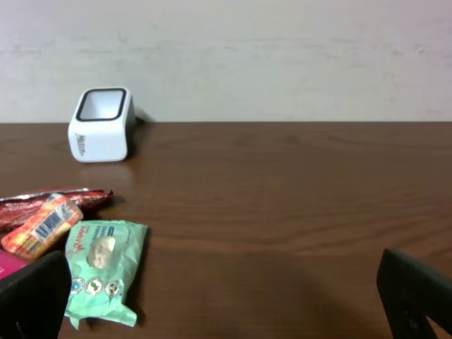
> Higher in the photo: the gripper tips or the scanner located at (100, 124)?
The scanner located at (100, 124)
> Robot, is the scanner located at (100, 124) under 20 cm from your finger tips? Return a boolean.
False
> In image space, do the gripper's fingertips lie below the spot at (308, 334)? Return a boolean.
False
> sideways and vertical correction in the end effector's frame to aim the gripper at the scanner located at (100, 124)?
18.1 cm to the left and 5.9 cm down
